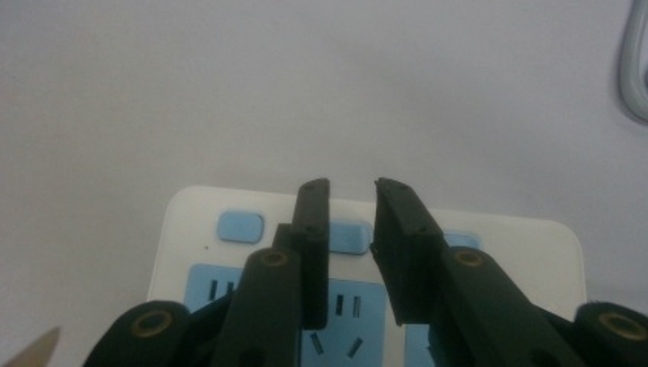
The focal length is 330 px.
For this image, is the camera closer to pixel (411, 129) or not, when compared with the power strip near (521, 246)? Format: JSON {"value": false}
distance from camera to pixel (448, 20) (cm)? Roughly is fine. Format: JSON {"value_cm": 19}
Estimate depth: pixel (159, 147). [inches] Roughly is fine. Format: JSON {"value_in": 7}
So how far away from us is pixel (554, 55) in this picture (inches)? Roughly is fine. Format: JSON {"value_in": 7}
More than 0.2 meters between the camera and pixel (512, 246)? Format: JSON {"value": false}
